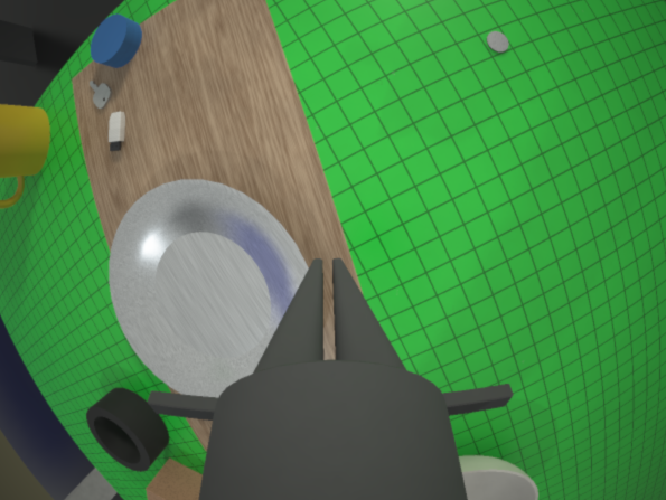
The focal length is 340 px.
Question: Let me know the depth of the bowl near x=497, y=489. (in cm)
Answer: 27.6 cm

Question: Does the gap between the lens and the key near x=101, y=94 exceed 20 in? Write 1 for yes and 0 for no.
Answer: 0

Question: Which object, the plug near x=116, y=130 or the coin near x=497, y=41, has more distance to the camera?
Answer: the plug

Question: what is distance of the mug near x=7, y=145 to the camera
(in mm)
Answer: 227 mm

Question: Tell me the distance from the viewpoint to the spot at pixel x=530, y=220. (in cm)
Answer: 23.1 cm

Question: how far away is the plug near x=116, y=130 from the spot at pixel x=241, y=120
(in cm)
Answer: 13.2 cm

